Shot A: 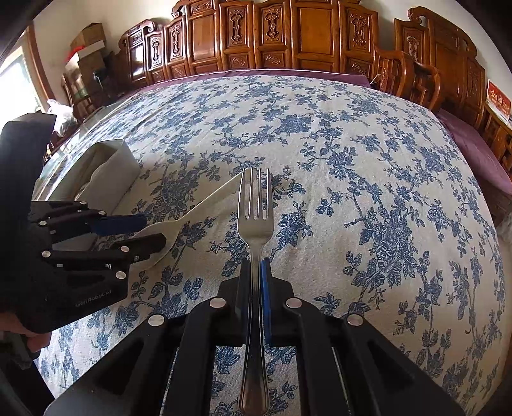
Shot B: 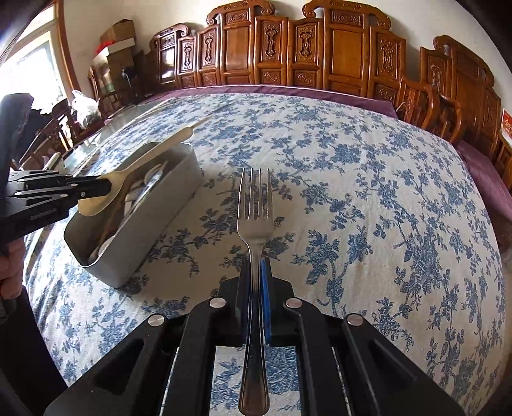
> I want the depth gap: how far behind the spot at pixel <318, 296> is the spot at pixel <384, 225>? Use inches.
1.5
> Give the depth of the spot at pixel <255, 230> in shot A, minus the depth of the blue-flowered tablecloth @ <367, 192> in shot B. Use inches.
-3.7
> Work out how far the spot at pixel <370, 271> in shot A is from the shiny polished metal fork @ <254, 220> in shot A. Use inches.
4.0
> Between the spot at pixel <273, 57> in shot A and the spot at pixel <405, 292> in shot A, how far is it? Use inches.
47.8
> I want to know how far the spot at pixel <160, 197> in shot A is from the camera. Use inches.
8.2
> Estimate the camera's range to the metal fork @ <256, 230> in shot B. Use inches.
5.6
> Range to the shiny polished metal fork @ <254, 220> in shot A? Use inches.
5.7
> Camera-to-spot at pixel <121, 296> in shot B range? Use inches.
6.7
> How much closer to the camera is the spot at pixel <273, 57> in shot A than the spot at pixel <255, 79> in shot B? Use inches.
8.0
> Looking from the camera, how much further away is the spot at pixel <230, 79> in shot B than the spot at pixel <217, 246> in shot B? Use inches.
35.9
